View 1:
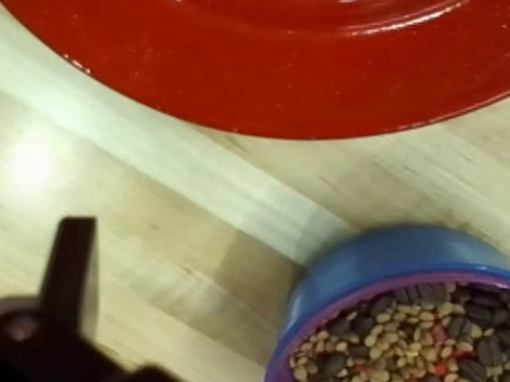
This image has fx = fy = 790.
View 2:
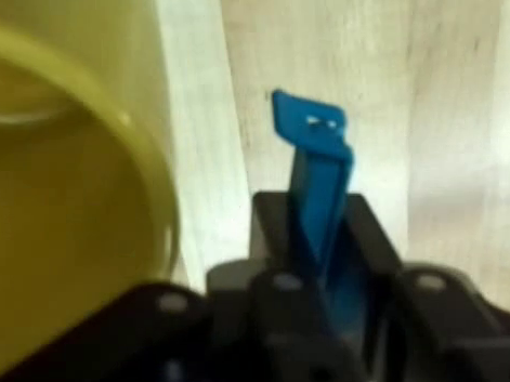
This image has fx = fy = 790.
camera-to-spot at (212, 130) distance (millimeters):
249
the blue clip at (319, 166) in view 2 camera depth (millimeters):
157
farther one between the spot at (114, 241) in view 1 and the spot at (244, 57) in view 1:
spot at (114, 241) in view 1
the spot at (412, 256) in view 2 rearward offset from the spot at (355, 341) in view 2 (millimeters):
146
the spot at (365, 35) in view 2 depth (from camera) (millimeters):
234
